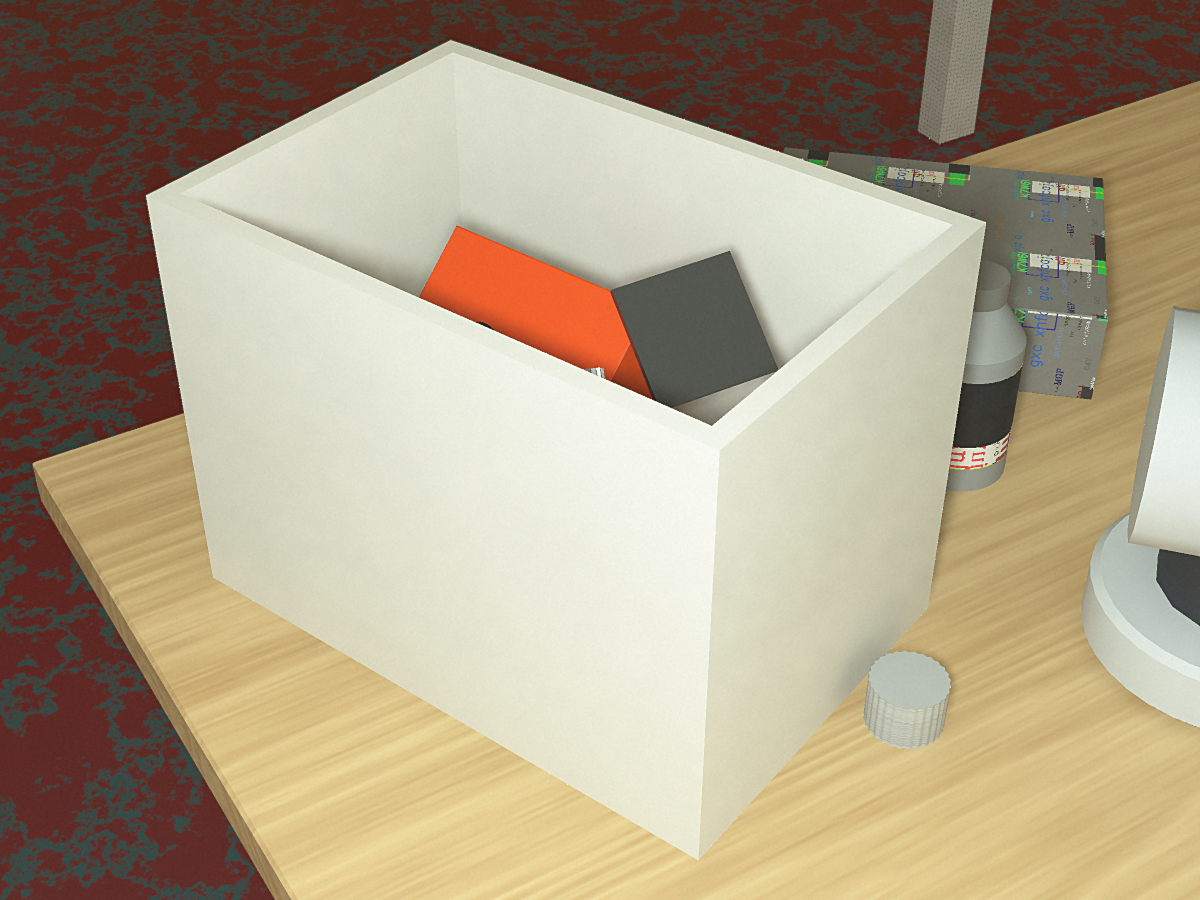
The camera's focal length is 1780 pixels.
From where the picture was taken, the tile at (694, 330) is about 30.1 inches away.
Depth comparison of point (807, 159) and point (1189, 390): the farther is point (807, 159).
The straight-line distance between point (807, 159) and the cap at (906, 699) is 17.8 inches.
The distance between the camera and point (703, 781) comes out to 28.7 inches.
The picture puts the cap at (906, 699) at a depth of 31.4 inches.
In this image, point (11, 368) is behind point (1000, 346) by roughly 64.6 inches.
